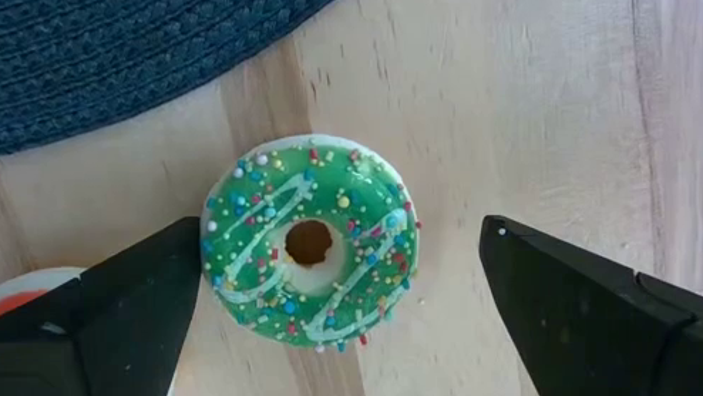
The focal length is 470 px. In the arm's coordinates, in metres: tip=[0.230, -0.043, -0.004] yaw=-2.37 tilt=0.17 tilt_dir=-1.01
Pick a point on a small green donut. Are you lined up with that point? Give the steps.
Small green donut: pixel (310, 241)
Where the gripper would land: (354, 244)
Gap right in the image ≈ -0.010 m
Gap up in the image ≈ 0.001 m
Image right, in the arm's axes = (cos(yaw), sin(yaw)) = (cos(-2.37), sin(-2.37)) = (-0.717, -0.697)
Image up, in the arm's axes = (-sin(yaw), cos(yaw)) = (0.697, -0.717)
Move = gap right × image right + gap up × image up = -0.010 × (-0.717, -0.697) + 0.001 × (0.697, -0.717) = (0.008, 0.006) m
New position = tip + move = (0.230, -0.043) + (0.008, 0.006) = (0.238, -0.037) m
Distance to move = √(0.008² + 0.006²) = 0.010 m
Lined up (within 0.02 m)? 0.010 < 0.02, so yes
